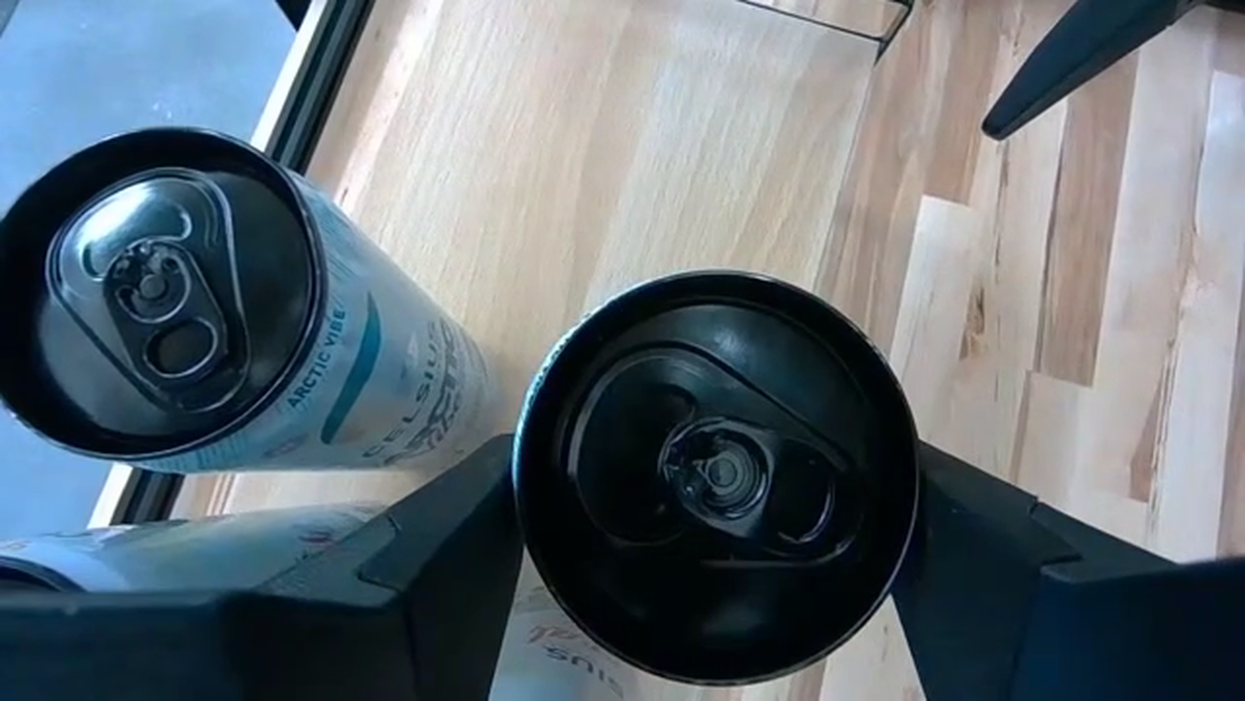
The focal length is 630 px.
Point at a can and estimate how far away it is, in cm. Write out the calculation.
Location: (714, 439)
Opposite edges: (514, 478), (917, 478)
Size in pixels = 917 - 514 = 403 px
Real size ≈ 5.6 cm
Distance = focal length * real size / size in pixels = 630 * 5.6 / 403 = 8.8 cm
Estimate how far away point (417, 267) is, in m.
0.261
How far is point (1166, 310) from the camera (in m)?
0.418
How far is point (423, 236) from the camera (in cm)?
26.3
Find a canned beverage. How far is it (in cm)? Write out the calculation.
Location: (226, 341)
Opposite edges: (246, 145), (246, 468)
Size in pixels = 468 - 145 = 323 px
Real size ≈ 5.4 cm
Distance = focal length * real size / size in pixels = 630 * 5.4 / 323 = 10.5 cm
